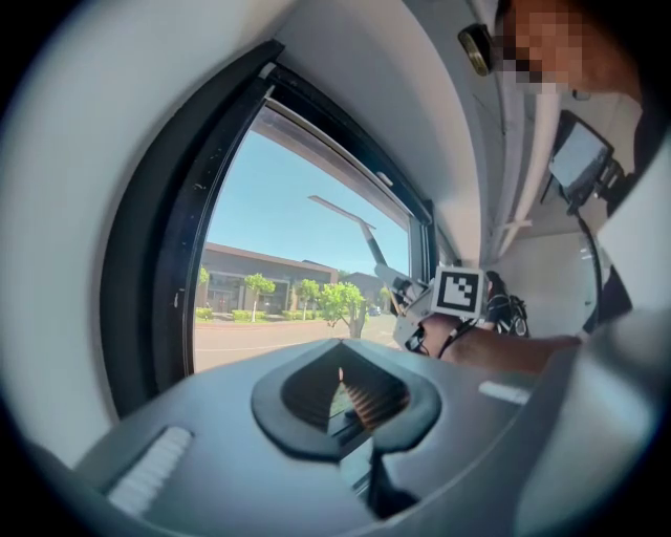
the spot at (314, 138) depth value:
0.358m
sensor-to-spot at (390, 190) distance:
0.463m
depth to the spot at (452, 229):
0.944m
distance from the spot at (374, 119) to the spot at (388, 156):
0.153m
